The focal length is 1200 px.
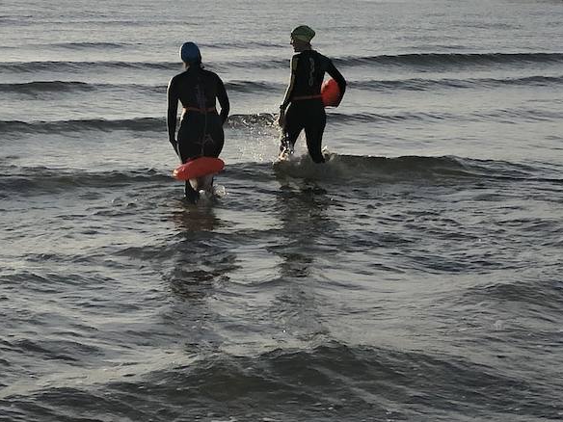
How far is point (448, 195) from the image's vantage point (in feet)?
45.8

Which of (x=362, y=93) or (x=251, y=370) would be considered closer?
(x=251, y=370)

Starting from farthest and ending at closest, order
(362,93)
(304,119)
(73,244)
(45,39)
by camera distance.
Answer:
(45,39) > (362,93) > (304,119) > (73,244)

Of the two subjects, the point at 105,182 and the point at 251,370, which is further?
the point at 105,182

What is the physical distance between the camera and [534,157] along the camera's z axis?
16.9 m

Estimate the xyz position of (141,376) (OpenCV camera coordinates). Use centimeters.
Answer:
(-84, 99, 724)

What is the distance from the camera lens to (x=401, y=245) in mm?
11110

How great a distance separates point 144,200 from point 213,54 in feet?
83.6

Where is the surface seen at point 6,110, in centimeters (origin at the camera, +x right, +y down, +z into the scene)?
(-531, -195, 2322)

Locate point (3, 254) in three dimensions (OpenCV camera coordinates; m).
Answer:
(-2.47, 0.39, 10.71)

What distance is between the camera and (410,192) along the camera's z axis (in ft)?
46.4

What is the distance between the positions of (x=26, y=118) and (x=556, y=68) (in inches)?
621

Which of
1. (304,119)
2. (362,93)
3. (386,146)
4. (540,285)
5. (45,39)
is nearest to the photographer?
(540,285)

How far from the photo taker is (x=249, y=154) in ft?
56.3

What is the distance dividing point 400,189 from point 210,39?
33107mm

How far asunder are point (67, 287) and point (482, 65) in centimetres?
2535

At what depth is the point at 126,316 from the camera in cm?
862

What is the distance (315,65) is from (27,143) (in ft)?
22.4

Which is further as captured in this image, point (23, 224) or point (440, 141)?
point (440, 141)

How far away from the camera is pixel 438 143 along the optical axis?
745 inches

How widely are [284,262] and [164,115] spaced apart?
12.5 meters

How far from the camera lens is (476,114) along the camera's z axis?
902 inches

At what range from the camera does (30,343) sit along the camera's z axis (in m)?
7.95
